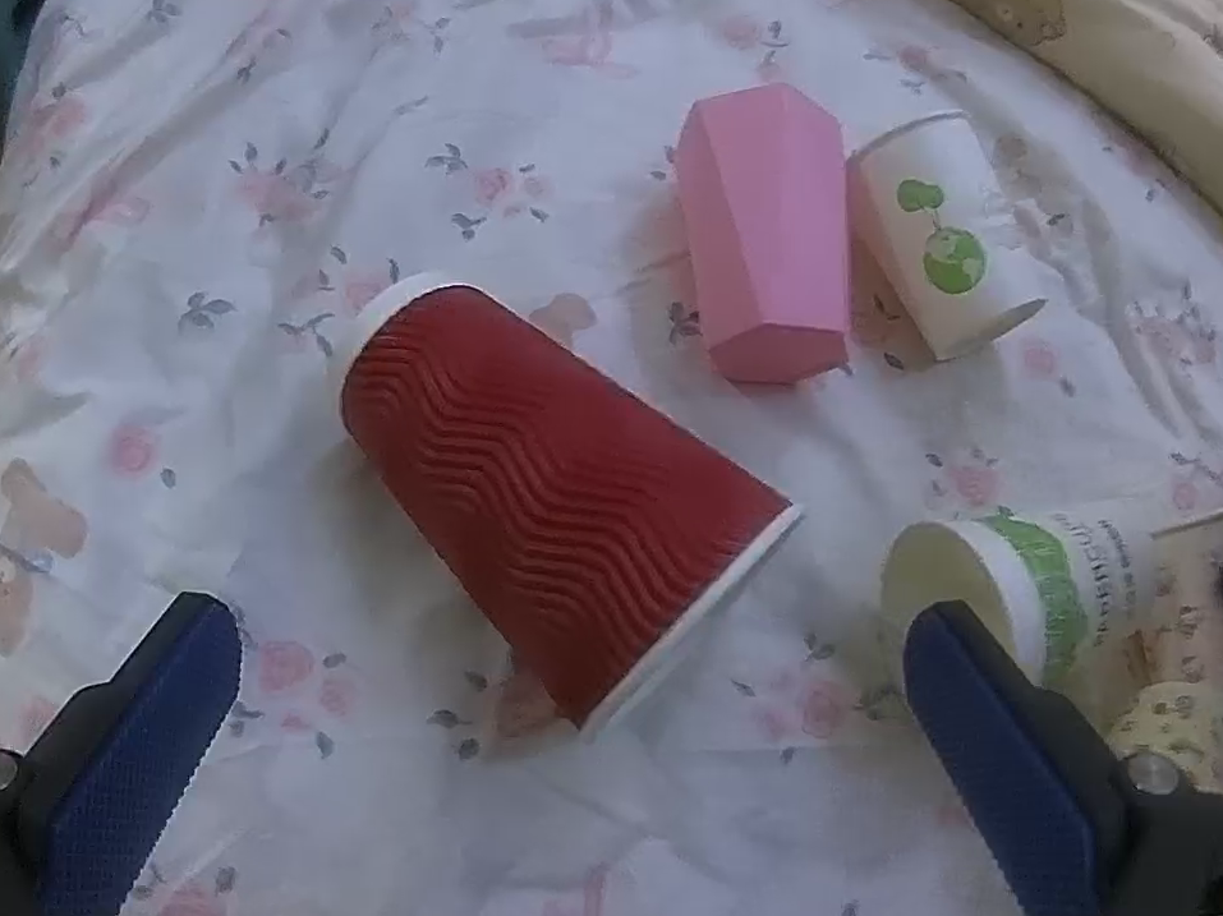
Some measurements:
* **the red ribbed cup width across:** 6.6 centimeters.
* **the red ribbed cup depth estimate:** 18.0 centimeters.
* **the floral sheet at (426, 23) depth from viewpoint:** 35.0 centimeters.
